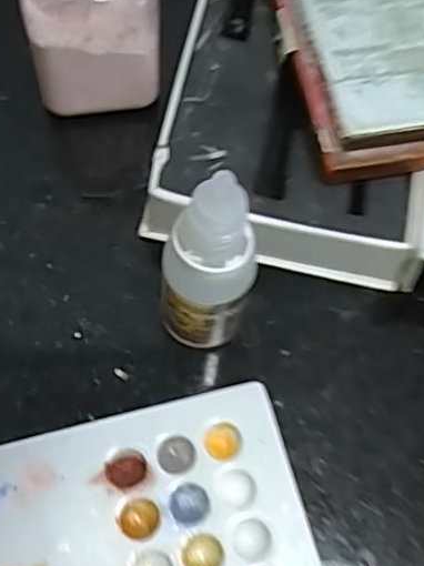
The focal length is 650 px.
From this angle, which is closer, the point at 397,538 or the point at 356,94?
the point at 397,538

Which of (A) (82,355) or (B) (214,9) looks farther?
(B) (214,9)

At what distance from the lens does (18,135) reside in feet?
0.78

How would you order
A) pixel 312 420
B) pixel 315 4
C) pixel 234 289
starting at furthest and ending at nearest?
pixel 315 4 → pixel 312 420 → pixel 234 289

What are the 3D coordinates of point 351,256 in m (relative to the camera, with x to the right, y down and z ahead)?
(0.045, -0.008, 0.207)

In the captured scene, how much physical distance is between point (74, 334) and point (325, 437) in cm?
8.3

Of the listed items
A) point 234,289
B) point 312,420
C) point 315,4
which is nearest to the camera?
point 234,289

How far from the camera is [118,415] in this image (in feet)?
0.60

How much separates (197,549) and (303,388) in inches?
2.31

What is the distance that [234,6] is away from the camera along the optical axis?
24.3 centimetres

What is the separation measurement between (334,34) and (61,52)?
87 mm

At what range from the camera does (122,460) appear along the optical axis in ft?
0.59

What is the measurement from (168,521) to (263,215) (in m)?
0.09

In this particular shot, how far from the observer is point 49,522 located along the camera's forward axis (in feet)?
0.56

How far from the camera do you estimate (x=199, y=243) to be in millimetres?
160

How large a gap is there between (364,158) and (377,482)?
100 millimetres

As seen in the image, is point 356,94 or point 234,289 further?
point 356,94

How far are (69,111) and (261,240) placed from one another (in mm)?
87

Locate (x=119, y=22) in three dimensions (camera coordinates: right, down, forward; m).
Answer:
(-0.028, -0.080, 0.207)

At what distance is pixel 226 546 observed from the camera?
170 millimetres

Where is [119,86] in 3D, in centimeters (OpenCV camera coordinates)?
(-3.1, -6.7, 23.0)

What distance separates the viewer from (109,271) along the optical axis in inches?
8.49

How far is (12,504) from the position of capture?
0.560ft
